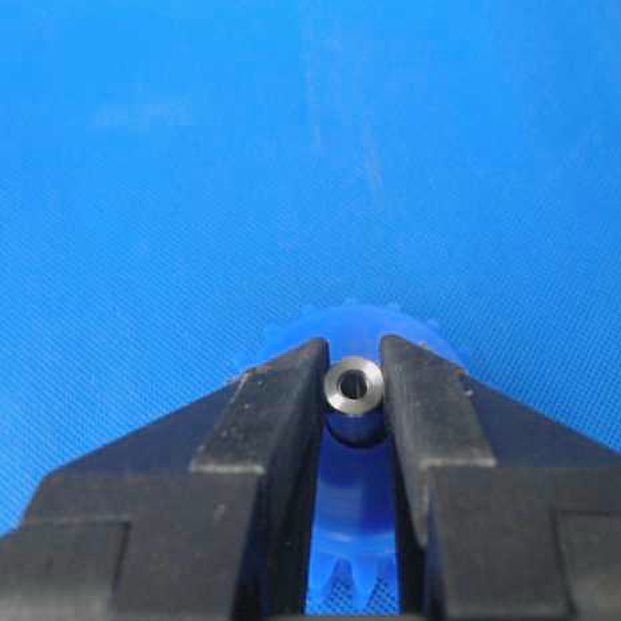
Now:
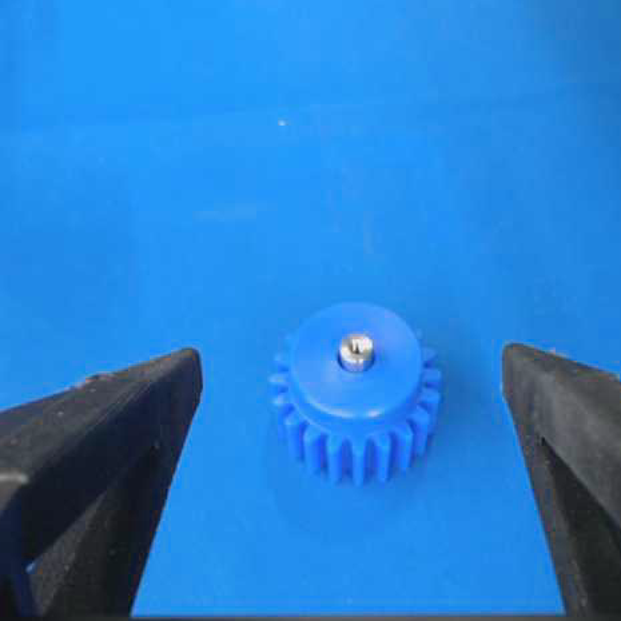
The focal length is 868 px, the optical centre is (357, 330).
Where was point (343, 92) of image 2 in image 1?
out of view
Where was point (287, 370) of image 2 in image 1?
hidden
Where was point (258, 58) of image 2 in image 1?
out of view
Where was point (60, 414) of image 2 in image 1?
on the gripper
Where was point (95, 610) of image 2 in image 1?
on the gripper
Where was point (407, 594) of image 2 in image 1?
out of view
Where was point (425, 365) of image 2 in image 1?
hidden
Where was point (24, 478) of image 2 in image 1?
on the gripper
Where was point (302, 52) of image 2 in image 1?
out of view
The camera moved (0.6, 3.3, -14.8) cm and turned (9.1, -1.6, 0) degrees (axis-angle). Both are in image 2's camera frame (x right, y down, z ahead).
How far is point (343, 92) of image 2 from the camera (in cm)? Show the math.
In image 1: out of view, so can't triangulate
Depth by eye: about 44.9 cm
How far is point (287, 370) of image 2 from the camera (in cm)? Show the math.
In image 1: hidden, so can't triangulate
Depth by eye: about 32.6 cm
